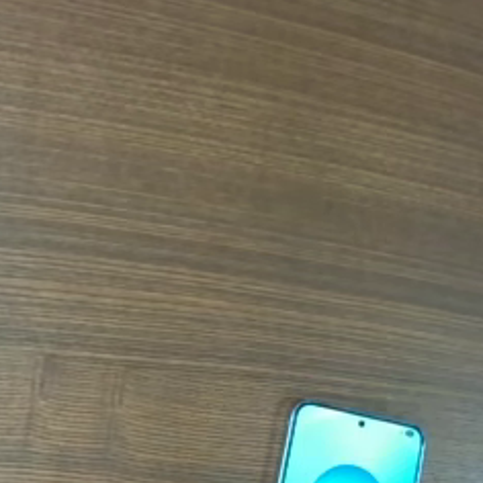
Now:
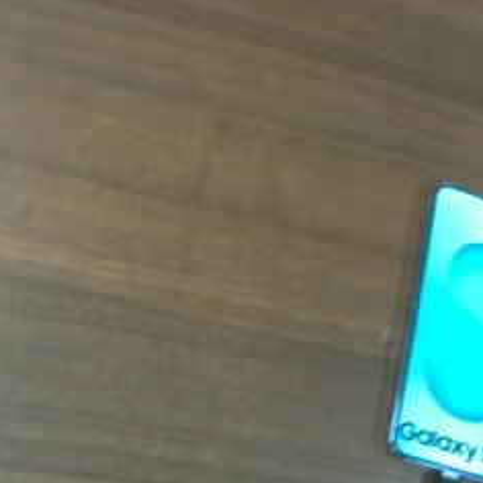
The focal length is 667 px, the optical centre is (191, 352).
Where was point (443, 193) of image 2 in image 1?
[305, 411]
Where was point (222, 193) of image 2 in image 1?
[52, 442]
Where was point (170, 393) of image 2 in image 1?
out of view
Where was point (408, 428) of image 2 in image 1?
out of view
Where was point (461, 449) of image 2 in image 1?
out of view
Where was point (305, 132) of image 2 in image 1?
[149, 354]
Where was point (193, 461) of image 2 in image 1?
out of view
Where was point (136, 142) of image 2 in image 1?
out of view
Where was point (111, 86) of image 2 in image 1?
out of view
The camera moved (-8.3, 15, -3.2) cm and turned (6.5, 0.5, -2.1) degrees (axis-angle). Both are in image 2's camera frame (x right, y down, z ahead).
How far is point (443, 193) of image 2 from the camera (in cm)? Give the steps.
Same point in image 1: (305, 411)
Lens distortion: small
Without the rotation = (305, 411) rotated by (-6.5, -0.5, 2.1) degrees = (297, 492)
Shift in y = 492 - 193 = 299 px
Pixels from centre = 492 - 352 = 140 px
Depth = (focal length * move down - pixels from centre * move ahead) / shift = (667 * 15 - 140 * (-3.2)) / 299 = (10005 - (-448)) / 299 = 10453 / 299 = 35.0 cm
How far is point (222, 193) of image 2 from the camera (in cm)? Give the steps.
Same point in image 1: (52, 442)
Lens distortion: small
Without the rotation = (52, 442) rotated by (-6.5, -0.5, 2.1) degrees = (38, 515)
Shift in y = 515 - 193 = 322 px
Pixels from centre = 515 - 352 = 163 px
Depth = (focal length * move down - pixels from centre * move ahead) / shift = (667 * 15 - 163 * (-3.2)) / 322 = (10005 - (-521.6)) / 322 = 10526.6 / 322 = 32.7 cm
